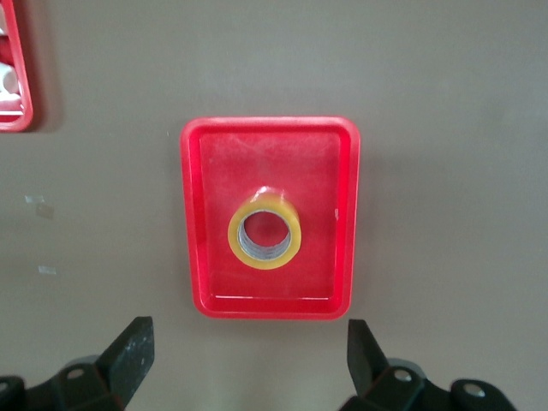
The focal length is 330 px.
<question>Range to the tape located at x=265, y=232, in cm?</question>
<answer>55.7</answer>
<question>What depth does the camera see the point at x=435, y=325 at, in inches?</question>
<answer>23.2</answer>
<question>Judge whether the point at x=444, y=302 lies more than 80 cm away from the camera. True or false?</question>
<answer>false</answer>
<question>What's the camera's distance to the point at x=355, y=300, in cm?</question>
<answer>58.2</answer>
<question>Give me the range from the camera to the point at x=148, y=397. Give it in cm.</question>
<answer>66.1</answer>
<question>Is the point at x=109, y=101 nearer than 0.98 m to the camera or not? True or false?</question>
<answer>true</answer>
